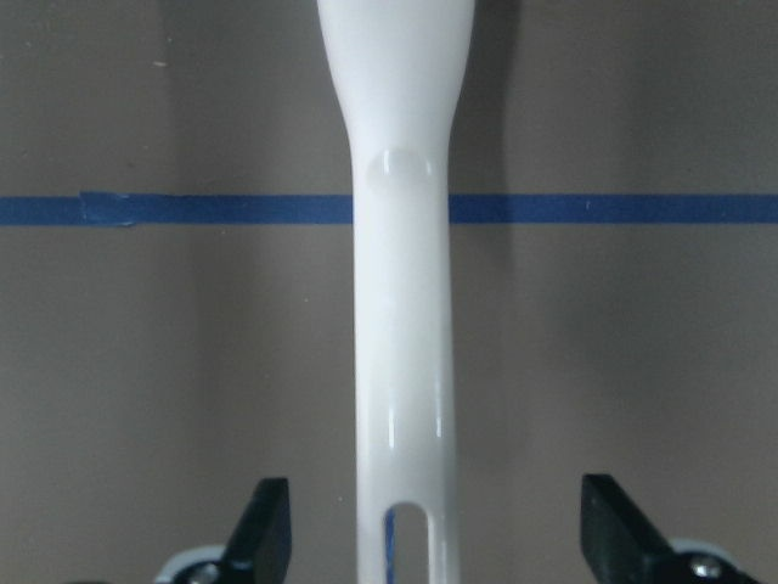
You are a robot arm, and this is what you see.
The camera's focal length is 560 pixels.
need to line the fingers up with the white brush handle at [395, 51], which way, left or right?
left

